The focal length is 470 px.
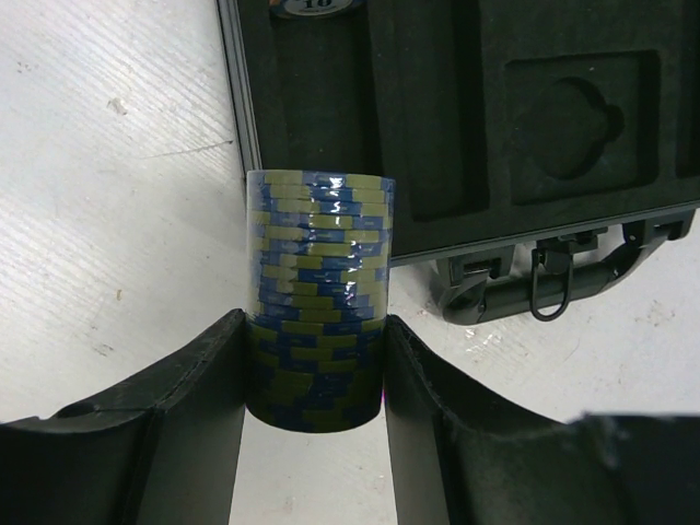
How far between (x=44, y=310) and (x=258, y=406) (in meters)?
0.161

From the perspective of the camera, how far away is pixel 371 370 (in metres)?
0.124

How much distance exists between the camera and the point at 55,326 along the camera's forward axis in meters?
0.227

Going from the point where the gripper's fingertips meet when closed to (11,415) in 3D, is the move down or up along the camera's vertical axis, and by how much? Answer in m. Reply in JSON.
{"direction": "down", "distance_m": 0.058}

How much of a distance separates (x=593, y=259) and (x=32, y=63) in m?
0.328

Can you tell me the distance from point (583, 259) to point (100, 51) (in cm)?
29.6

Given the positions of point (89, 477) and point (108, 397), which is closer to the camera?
point (89, 477)

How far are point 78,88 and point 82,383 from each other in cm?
14.5

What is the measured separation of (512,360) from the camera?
316 millimetres

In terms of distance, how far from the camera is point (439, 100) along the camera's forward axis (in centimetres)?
23.3

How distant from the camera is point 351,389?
0.120 metres

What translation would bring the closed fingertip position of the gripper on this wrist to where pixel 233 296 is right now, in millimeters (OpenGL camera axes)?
(-52, 0, -103)

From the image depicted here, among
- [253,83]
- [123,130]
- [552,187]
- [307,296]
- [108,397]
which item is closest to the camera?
[108,397]

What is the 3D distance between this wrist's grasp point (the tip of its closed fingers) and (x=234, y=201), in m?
0.118

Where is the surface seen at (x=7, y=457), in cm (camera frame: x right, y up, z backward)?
(-3.1, -1.8, -4.1)

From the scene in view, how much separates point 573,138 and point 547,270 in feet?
0.241

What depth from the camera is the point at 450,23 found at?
22.6 centimetres

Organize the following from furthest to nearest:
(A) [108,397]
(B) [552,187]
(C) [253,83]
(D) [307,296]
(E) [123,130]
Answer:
(B) [552,187] > (E) [123,130] > (C) [253,83] > (D) [307,296] > (A) [108,397]

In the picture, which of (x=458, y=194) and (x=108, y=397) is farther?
(x=458, y=194)

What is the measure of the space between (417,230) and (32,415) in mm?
213

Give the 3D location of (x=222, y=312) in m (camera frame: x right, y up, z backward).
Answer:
(-0.068, -0.027, -0.251)

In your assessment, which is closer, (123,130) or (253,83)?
(253,83)

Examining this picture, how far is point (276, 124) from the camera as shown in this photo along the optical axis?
0.193 m

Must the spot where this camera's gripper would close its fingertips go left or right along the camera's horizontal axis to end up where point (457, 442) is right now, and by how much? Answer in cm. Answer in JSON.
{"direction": "right", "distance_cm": 2.4}

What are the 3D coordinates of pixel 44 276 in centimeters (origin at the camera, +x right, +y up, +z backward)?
(-14.8, -0.7, -22.1)

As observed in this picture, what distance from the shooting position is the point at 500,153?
0.225 m

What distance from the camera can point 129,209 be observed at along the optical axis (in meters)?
0.228
